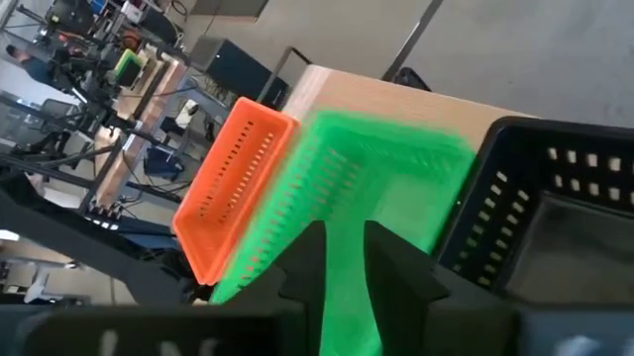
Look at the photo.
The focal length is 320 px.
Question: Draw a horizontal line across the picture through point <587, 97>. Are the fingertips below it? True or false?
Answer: true

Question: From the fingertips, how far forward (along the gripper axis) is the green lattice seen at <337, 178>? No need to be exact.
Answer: ~16 centimeters

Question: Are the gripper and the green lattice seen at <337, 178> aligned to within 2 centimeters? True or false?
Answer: false

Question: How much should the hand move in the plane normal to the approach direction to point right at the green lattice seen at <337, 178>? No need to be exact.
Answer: right 1 centimeter, then down 4 centimeters

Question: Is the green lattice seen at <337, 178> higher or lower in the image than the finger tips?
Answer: higher

